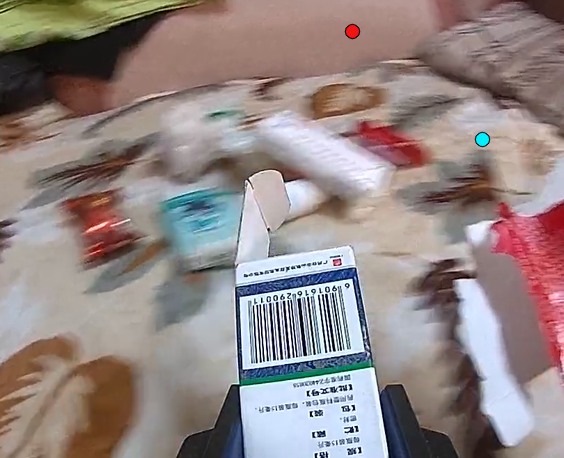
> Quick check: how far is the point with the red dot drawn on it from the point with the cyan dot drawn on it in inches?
13.7 inches
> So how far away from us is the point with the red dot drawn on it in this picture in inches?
27.4 inches
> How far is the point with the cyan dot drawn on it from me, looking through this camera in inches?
18.7 inches
